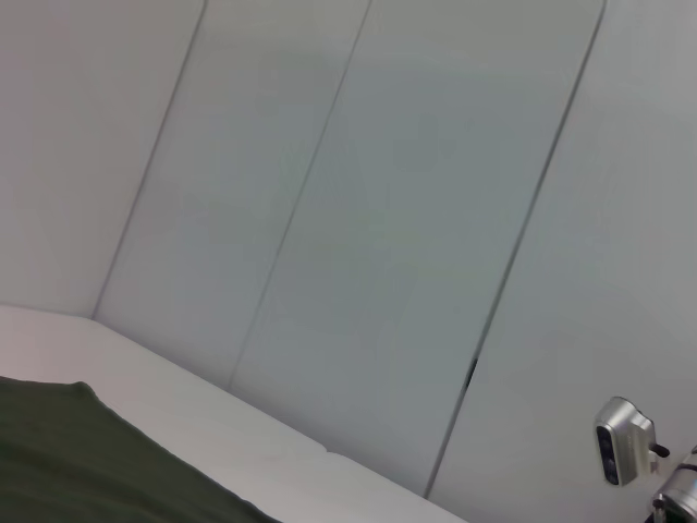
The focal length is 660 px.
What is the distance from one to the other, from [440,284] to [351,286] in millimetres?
143

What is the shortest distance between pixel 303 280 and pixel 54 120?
47.0cm

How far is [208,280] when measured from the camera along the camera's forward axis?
3.750 feet

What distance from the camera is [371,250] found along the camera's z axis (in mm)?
1024

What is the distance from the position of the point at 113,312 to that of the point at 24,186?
27.5 centimetres

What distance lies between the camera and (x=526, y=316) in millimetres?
907

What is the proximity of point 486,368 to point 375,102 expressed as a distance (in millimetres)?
454

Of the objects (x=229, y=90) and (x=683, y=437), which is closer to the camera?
(x=683, y=437)

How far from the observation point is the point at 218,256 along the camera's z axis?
1142 mm

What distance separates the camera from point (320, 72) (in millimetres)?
1119

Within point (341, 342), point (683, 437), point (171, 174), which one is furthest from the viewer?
point (171, 174)

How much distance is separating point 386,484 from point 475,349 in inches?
8.70

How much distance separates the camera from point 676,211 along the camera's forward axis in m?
0.85

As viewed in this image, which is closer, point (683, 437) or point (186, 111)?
point (683, 437)

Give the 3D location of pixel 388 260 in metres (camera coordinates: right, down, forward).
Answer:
(0.072, -0.007, 1.009)

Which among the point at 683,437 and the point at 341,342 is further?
the point at 341,342

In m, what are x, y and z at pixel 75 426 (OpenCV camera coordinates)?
(-0.265, 0.161, 0.670)

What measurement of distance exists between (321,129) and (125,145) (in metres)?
0.36

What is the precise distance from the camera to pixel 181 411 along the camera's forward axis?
0.88 metres

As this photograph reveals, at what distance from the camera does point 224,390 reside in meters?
1.09

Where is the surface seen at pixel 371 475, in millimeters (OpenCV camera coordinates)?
(42, 290, 919)

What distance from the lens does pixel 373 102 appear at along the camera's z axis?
1.07 meters

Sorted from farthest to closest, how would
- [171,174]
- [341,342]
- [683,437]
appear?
1. [171,174]
2. [341,342]
3. [683,437]
